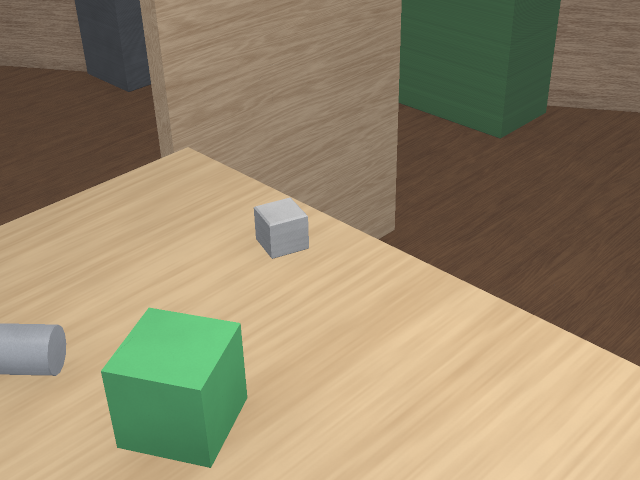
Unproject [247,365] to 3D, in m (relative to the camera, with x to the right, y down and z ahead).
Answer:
(-0.039, 0.067, 0.455)

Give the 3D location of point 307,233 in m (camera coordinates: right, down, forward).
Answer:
(-0.008, -0.004, 0.542)

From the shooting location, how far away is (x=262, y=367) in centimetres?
45.4

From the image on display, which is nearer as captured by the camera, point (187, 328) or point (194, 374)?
point (194, 374)

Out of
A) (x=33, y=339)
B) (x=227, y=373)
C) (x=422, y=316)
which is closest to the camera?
(x=227, y=373)

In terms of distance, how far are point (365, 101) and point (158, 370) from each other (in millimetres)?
1428

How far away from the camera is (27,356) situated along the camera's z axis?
1.432ft

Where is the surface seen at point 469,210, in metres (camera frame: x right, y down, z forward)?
(0.369, -0.073, 2.090)

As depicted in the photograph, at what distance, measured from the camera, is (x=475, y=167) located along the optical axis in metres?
2.278

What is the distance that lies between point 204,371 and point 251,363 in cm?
7.9

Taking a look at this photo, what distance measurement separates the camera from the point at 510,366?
45.0 centimetres

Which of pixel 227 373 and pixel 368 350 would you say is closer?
pixel 227 373

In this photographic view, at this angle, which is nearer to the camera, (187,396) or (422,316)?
(187,396)

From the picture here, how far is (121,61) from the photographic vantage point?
8.907ft

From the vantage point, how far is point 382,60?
1.746 m

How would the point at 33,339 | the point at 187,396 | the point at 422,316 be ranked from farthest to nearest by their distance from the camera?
the point at 422,316 > the point at 33,339 > the point at 187,396

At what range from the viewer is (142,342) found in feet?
1.303

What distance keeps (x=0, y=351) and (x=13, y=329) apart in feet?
0.043

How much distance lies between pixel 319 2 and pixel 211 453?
4.191 feet

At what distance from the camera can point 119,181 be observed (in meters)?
0.633

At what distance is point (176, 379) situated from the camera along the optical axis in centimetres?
37.5

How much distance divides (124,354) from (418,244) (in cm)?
160.8

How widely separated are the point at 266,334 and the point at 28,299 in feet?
0.492
